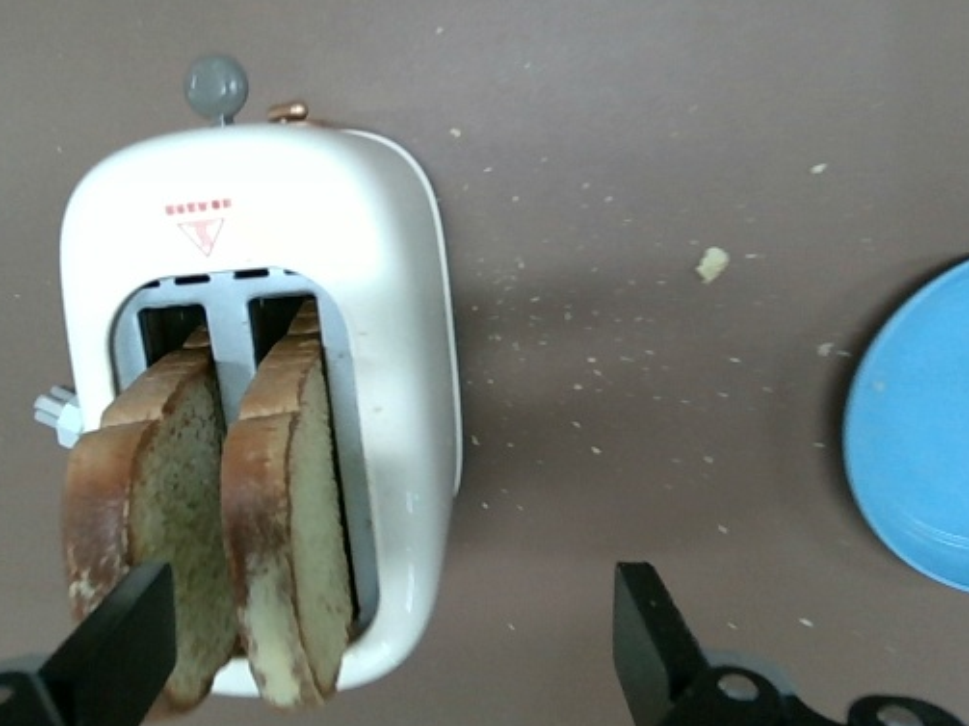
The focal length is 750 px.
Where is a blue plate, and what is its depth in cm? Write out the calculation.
Location: (948, 424)
Edge pixels: (948, 272), (948, 584)
Size in the image = 584 - 272 = 312 px
Actual size ~ 17.6 cm
Distance = focal length * actual size / size in the image = 750 * 17.6 / 312 = 42.3 cm
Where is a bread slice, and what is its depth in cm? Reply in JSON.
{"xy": [280, 482], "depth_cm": 20.9}
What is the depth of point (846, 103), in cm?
39.3
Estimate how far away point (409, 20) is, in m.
0.399
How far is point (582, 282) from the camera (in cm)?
41.8
